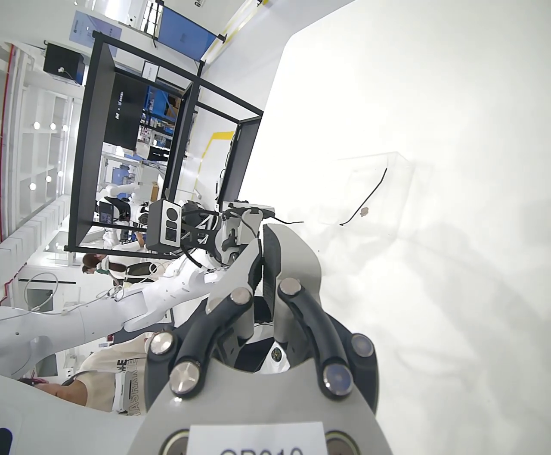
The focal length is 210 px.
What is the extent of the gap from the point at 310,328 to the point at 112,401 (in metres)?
1.104

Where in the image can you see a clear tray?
[399,189]

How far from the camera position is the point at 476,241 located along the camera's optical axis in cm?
18.7

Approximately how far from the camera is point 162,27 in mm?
2653

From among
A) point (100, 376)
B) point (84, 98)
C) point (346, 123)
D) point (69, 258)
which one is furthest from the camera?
point (69, 258)

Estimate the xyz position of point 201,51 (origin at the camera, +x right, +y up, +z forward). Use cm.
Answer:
(-103.7, 259.6, 304.1)

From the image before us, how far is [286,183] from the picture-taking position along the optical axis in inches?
17.81

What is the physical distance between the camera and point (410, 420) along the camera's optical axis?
19.8 centimetres

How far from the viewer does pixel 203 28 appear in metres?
2.729

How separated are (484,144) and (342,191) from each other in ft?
0.578

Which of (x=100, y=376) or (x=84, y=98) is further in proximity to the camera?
(x=100, y=376)

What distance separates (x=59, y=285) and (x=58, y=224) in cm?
115.1

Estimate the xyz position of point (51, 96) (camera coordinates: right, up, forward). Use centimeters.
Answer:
(-359.2, 204.6, 308.5)

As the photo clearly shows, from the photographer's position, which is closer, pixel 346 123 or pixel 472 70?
pixel 472 70

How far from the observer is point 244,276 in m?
0.096

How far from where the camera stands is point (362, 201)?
0.983 feet

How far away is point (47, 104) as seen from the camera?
306.9 cm

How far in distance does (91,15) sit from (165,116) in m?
1.498
